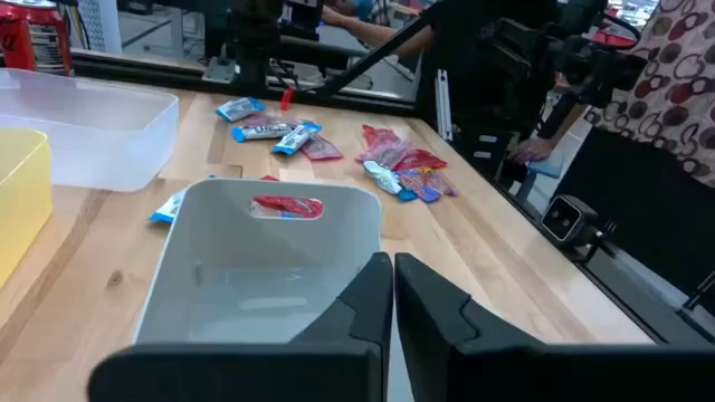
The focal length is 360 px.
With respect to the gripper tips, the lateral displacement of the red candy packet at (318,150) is 2.8 in to the left.
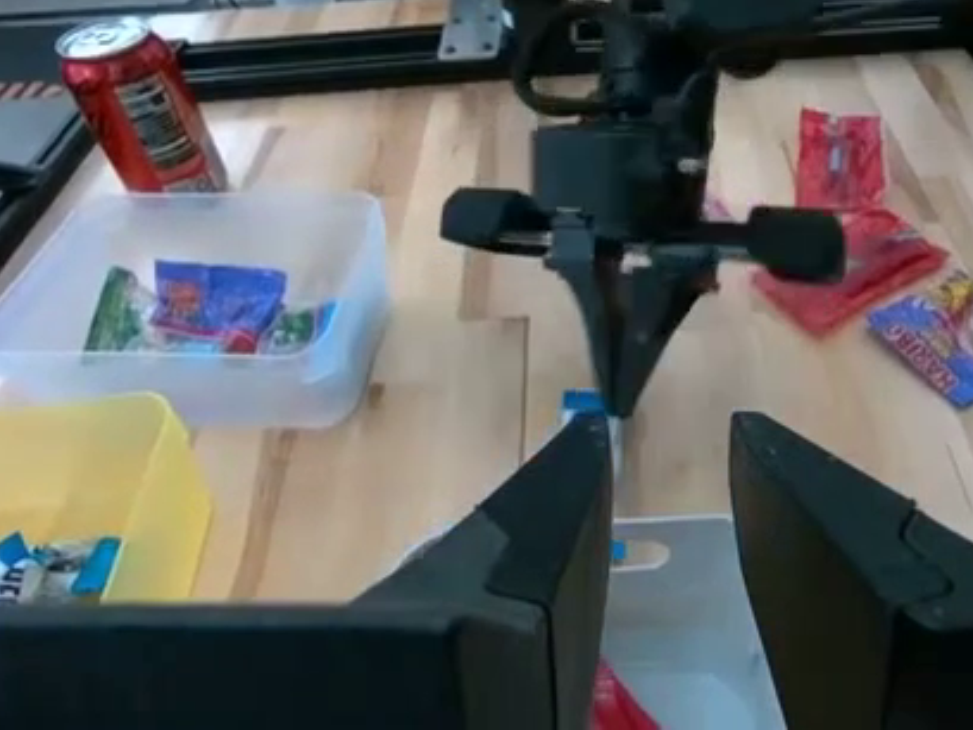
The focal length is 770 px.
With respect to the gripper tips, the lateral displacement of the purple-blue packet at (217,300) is 9.1 in to the left.
